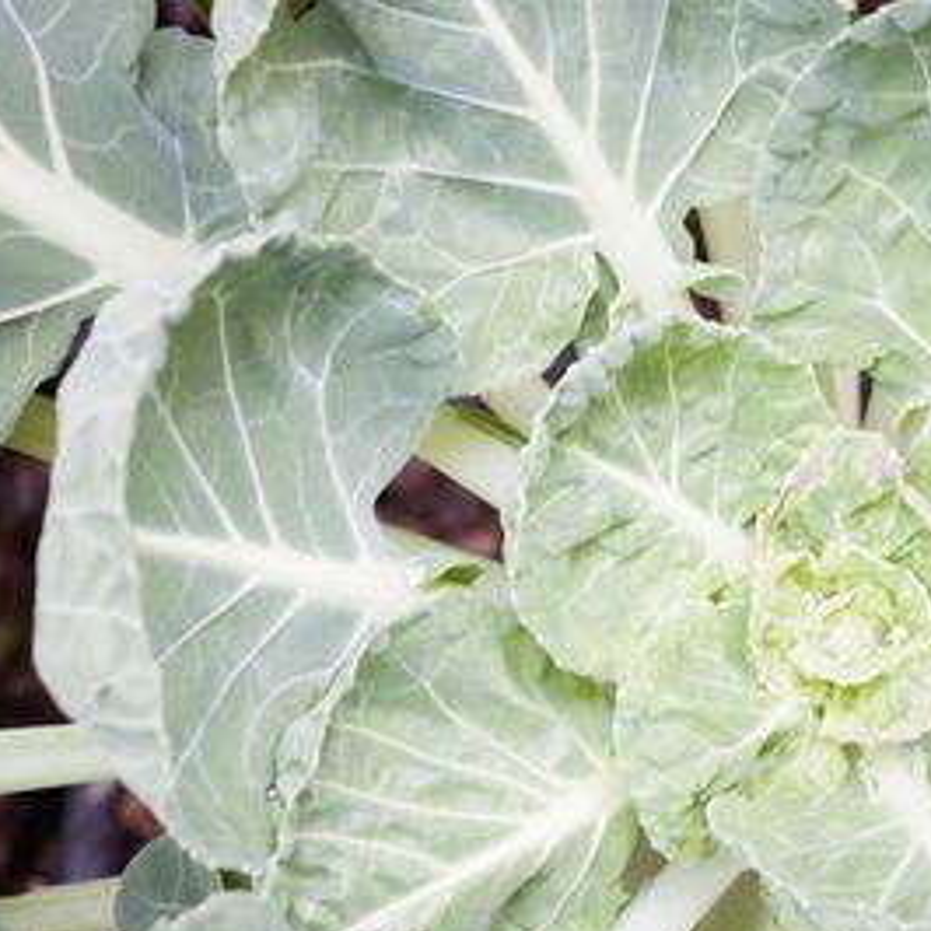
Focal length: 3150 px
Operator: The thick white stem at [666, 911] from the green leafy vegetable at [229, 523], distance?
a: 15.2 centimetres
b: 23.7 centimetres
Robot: a
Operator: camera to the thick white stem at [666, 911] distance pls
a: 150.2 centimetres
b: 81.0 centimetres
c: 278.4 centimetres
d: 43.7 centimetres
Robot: b
